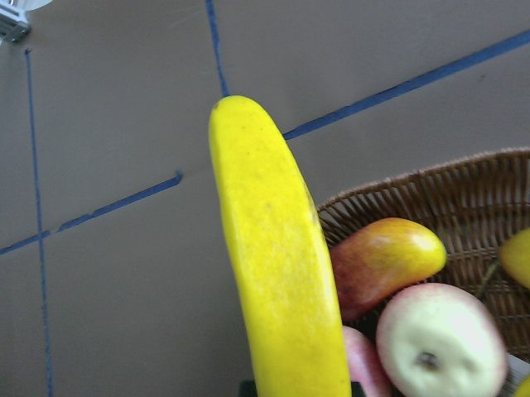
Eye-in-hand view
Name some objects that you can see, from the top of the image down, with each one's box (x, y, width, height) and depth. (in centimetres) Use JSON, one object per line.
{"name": "gray metal bracket", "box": [0, 0, 31, 43], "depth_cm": 67.8}
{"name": "brown wicker basket", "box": [318, 147, 212, 215], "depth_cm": 29.1}
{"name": "yellow fruit", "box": [330, 218, 116, 103], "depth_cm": 27.7}
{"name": "pale pink apple", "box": [376, 283, 132, 114], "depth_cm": 23.8}
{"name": "pink fruit", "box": [343, 326, 48, 71], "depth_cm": 26.5}

